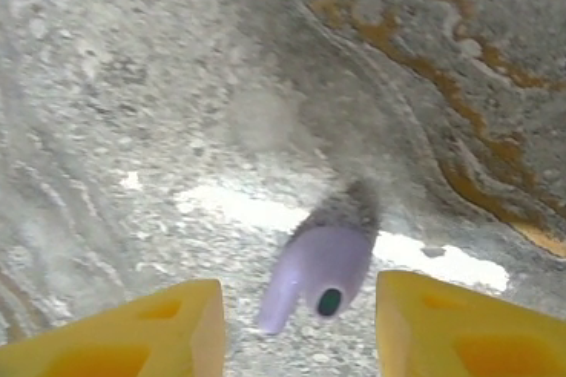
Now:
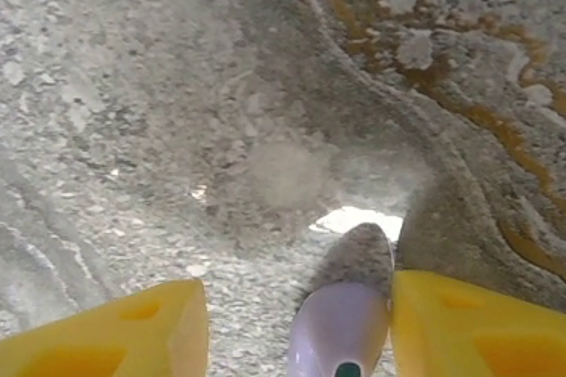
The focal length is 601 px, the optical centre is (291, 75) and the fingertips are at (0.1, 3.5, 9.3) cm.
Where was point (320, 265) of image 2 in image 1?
[291, 203]
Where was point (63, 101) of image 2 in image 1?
[78, 53]
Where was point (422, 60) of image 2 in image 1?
[373, 17]
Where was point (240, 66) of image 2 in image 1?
[224, 22]
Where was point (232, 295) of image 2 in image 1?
[215, 231]
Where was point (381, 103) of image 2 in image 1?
[339, 55]
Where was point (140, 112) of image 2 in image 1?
[141, 63]
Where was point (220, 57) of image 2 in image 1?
[208, 14]
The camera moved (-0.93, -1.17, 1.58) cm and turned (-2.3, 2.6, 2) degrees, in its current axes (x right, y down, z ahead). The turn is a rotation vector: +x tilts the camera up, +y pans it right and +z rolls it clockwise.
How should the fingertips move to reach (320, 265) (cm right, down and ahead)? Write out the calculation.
Match in image 1: (291, 203)
Lens distortion: small
With the camera's turn undone = (291, 203) rotated by (2.3, -2.6, -2) degrees = (268, 178)
Parallax in y = 178 − 265 = -87 px
Pixels from centre = 178 − 75 = 103 px
Depth = (focal length × move down − pixels from centre × move ahead) / parallax = (601 × (-1.17) − 103 × 1.58) / (-87) = (-703.17 − 162.74) / (-87) = -865.91 / (-87) = 10.0 cm
Right of the camera = (x − centre x) × depth / focal length = (320 − 291) × 10.0 / 601 = 0.5 cm
Down from the camera = (y − centre y) × depth / focal length = (265 − 75) × 10.0 / 601 = 3.2 cm
From the fingertips = (right, down, depth) − fingertips = (0.5, 3.2, 10.0) − (0.1, 3.5, 9.3) = (0.4, -0.3, 0.7) cm
If I closed now, would that point be between the fingertips? maybe
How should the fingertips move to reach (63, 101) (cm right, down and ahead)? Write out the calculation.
Match in image 1: (78, 53)
Lens distortion: small
With the camera's turn undone = (78, 53) rotated by (2.3, -2.6, -2) degrees = (45, 36)
Parallax in y = 36 − 101 = -65 px
Pixels from centre = 36 − 75 = -39 px
Depth = (focal length × move down − pixels from centre × move ahead) / parallax = (601 × (-1.17) − (-39) × 1.58) / (-65) = (-703.17 − (-61.62)) / (-65) = -641.55 / (-65) = 9.9 cm
Right of the camera = (x − centre x) × depth / focal length = (63 − 291) × 9.9 / 601 = -3.8 cm
Down from the camera = (y − centre y) × depth / focal length = (101 − 75) × 9.9 / 601 = 0.4 cm
From the fingertips = (right, down, depth) − fingertips = (-3.8, 0.4, 9.9) − (0.1, 3.5, 9.3) = (-3.9, -3.1, 0.6) cm
If I closed now, would that point be between the fingertips? no
